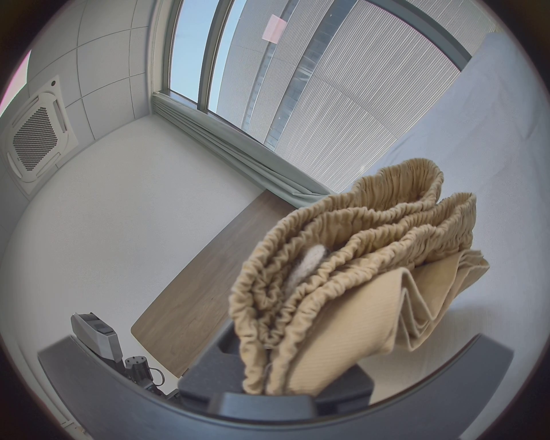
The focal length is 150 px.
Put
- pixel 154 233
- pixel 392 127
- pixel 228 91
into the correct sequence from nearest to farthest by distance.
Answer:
pixel 392 127, pixel 154 233, pixel 228 91

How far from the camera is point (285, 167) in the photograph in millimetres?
1100

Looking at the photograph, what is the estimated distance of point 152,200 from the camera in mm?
953

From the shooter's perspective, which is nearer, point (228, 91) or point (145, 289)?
point (145, 289)

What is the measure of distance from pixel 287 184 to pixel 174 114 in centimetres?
151.5

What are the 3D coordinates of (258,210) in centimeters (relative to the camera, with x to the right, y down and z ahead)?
(-12.3, -8.3, 120.0)

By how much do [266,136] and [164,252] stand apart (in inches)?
45.24

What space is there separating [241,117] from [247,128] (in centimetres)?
11.3

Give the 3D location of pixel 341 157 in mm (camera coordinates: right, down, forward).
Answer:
(481, -443, 944)

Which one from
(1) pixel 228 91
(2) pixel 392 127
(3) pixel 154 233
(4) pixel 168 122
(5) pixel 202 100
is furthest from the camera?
(4) pixel 168 122

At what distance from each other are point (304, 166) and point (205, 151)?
3.382 feet

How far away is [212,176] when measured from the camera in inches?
49.56

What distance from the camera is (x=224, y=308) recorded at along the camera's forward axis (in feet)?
2.516

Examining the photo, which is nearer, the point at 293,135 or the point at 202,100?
the point at 293,135

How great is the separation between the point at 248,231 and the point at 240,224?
0.081m

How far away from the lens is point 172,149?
49.54 inches

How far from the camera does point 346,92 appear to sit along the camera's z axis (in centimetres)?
66.5

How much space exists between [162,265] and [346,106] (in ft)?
4.960

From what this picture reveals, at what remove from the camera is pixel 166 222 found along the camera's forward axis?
920mm

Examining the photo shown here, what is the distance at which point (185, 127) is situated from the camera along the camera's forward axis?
4.211 feet

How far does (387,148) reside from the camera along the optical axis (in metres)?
0.749

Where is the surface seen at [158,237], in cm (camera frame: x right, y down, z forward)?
(-77.8, 11.5, 85.0)

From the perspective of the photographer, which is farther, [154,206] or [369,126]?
[154,206]
